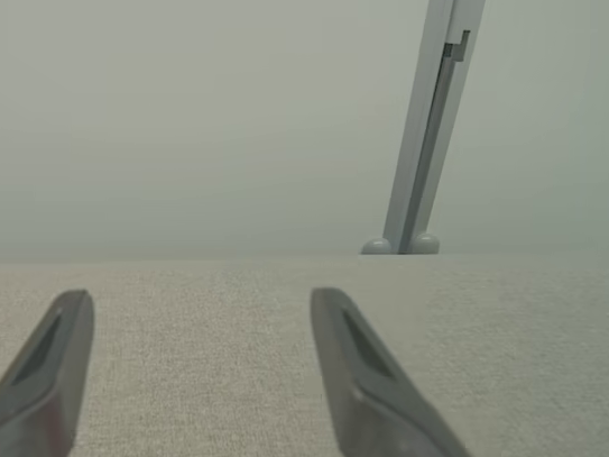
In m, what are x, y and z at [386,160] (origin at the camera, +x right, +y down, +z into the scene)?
(0.100, -0.085, 0.721)

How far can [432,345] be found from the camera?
0.323 meters

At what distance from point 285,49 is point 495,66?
10.32 inches

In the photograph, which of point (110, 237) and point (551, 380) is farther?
point (110, 237)

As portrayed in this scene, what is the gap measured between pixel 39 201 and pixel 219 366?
445 mm

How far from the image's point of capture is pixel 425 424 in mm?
76

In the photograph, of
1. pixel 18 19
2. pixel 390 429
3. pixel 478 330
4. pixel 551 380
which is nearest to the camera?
pixel 390 429

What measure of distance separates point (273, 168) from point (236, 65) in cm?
13.1

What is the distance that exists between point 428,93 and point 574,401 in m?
0.483

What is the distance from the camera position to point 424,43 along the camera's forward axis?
0.676 m

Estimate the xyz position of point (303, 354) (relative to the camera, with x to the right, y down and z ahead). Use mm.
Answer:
(-1, 69, 301)

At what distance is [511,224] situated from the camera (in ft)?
2.679

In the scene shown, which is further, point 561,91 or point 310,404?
point 561,91

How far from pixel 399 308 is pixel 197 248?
0.393 meters

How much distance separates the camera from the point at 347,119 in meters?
0.686

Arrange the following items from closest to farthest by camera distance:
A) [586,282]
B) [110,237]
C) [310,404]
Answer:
[310,404]
[586,282]
[110,237]

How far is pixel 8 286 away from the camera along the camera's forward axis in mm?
346

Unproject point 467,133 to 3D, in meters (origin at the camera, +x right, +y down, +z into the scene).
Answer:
(0.203, -0.119, 0.743)

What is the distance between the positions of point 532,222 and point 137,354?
0.677m

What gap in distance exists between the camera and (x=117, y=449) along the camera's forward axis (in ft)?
0.738

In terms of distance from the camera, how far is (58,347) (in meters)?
0.083

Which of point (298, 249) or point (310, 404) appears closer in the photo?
point (310, 404)

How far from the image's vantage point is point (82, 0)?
1.822 feet
